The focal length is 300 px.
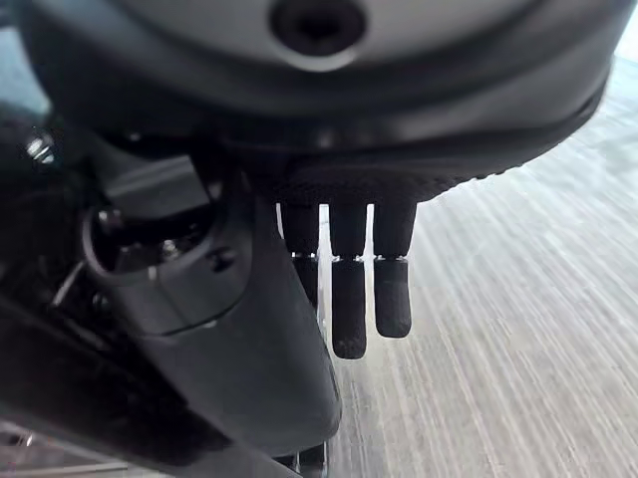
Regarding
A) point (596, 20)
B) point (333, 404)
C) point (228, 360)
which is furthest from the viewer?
point (333, 404)

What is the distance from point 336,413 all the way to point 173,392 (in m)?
0.07

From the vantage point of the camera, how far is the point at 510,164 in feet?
0.20

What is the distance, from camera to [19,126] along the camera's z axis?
0.05 metres

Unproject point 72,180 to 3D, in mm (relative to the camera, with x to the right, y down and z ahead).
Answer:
(-40, -11, 49)

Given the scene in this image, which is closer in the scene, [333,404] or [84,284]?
[84,284]

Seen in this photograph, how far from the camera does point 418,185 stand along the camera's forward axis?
71mm

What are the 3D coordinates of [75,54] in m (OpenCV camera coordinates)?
(-0.032, -0.026, 0.040)

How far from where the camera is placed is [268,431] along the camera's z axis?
0.08 m

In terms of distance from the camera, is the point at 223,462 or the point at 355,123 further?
the point at 223,462

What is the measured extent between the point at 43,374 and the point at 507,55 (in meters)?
0.08

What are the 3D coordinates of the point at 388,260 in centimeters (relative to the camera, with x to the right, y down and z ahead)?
(3.4, 0.5, 14.7)

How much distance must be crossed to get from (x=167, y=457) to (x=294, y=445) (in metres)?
0.05

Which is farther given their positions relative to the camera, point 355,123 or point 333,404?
point 333,404

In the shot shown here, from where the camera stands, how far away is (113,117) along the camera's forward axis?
1.79 inches

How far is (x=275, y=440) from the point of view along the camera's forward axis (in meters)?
0.09

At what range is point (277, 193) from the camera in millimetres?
70

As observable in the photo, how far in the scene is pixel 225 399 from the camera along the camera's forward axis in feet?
0.23

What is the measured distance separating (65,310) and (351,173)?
0.179ft

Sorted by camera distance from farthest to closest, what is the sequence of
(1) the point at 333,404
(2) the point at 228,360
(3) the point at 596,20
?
1. (1) the point at 333,404
2. (2) the point at 228,360
3. (3) the point at 596,20

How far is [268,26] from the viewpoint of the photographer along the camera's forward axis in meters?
0.04

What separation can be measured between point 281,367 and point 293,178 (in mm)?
44

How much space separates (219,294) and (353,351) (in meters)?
0.10
